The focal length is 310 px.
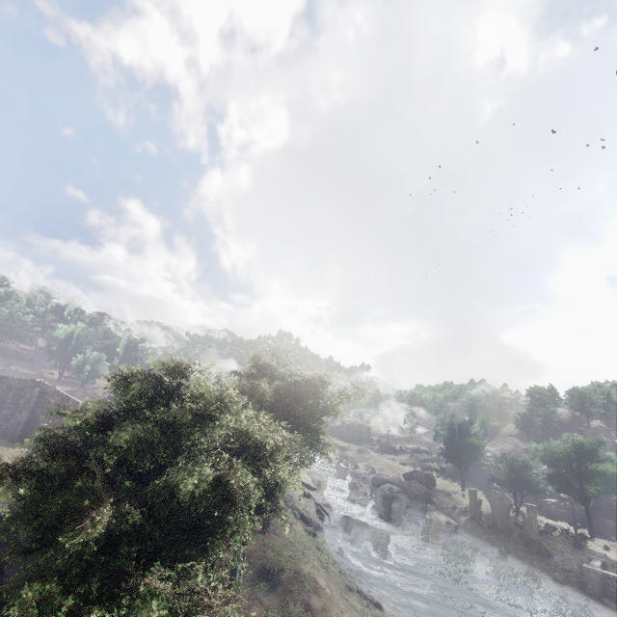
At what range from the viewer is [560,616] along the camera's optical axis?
2711cm

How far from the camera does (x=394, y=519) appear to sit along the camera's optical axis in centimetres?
4569

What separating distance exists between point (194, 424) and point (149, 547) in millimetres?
3458

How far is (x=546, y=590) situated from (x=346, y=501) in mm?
28329

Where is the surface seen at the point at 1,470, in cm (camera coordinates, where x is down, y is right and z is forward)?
(416, -786, 789)

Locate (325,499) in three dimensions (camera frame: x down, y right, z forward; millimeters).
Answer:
(25956, 2288, 41844)

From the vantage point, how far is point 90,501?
23.0 ft

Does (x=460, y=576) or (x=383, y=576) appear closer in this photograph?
(x=383, y=576)

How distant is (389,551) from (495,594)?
10.1m

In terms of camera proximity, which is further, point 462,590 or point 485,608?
point 462,590

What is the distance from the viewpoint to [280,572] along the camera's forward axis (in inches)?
649

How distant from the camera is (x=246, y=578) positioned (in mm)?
15797

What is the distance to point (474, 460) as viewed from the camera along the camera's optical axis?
56938 millimetres

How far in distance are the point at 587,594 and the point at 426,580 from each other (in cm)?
1418

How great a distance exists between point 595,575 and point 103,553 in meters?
42.3

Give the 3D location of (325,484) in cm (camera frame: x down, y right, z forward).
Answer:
(2896, 278, 5078)

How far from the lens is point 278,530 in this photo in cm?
2158

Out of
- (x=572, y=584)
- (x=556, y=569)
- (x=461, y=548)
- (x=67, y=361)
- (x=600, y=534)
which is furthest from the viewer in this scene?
(x=67, y=361)

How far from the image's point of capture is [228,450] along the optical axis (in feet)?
37.3

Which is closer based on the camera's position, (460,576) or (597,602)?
(597,602)

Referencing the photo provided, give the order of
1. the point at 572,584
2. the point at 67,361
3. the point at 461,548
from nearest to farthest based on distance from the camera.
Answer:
the point at 572,584 → the point at 461,548 → the point at 67,361

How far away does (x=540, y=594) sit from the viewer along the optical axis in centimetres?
2939

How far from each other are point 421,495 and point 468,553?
36.8ft
